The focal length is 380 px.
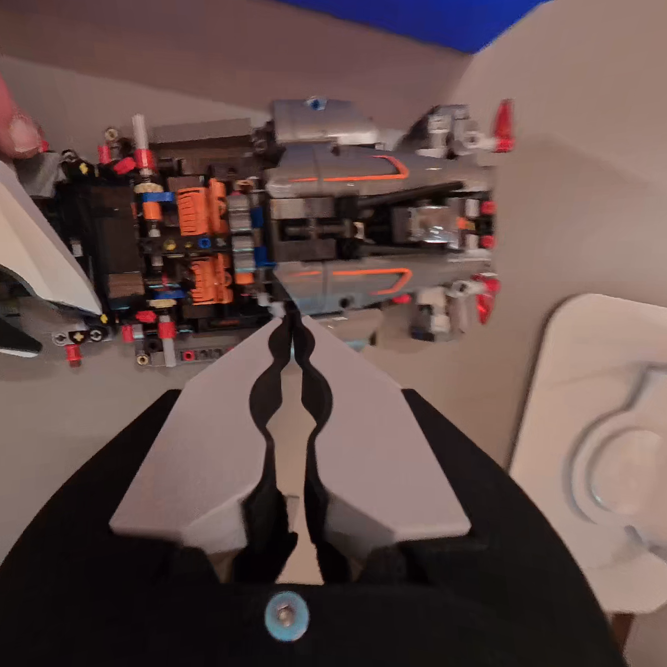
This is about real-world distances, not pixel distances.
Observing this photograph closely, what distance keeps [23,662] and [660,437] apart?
36.1 centimetres

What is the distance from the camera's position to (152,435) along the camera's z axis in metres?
0.076

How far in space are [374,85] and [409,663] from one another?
25.0cm

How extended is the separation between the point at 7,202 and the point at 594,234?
1.017ft

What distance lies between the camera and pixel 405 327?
0.242m

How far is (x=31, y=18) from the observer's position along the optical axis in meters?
0.176

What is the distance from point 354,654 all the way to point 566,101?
0.304 metres

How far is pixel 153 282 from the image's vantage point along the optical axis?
169 millimetres

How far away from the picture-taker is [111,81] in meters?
0.188

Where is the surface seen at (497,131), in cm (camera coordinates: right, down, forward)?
(7.1, -9.0, 18.6)

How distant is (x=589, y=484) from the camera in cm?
27.9

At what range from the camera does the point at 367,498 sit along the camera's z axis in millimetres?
68

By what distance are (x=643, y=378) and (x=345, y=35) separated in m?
0.289

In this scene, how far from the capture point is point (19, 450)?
7.47 inches

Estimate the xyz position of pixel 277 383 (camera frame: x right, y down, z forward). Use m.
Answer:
(-0.016, 0.014, 0.104)

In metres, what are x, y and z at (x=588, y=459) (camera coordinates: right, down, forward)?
(0.171, 0.088, 0.278)

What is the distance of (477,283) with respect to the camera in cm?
19.6
